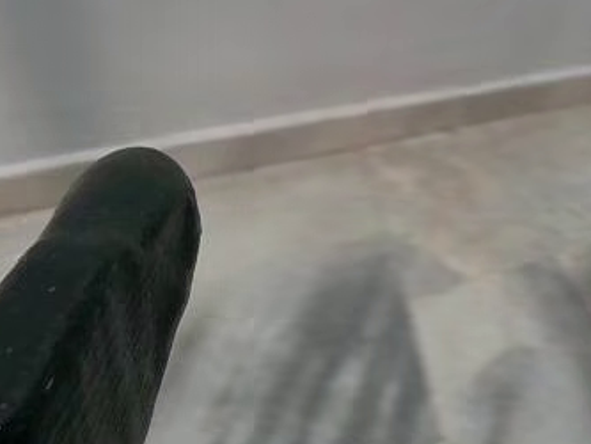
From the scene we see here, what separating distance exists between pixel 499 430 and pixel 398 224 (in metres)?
0.331

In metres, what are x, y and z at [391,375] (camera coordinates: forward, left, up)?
(0.944, -0.125, -0.198)

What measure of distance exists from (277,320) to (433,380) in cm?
21.9

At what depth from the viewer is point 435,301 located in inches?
40.11

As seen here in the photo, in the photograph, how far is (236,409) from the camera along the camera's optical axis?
2.951 ft

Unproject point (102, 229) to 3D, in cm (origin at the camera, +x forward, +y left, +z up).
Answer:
(8.0, 2.0, -0.1)

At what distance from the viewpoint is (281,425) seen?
89.5cm

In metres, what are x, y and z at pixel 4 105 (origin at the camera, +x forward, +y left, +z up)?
(0.892, 0.344, 0.140)

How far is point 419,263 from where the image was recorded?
3.455 feet

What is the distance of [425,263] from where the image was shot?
1055mm

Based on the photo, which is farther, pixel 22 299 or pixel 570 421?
pixel 570 421

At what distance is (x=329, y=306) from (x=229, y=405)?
18.7cm

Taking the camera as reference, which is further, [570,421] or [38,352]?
[570,421]

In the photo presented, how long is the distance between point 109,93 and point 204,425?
16.64 inches

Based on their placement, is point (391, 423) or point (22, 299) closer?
point (22, 299)

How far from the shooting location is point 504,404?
3.081 ft

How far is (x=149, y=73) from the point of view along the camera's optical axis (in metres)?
0.926

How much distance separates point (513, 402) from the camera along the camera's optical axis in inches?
37.08

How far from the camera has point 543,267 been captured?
3.542ft

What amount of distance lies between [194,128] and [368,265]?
0.313m
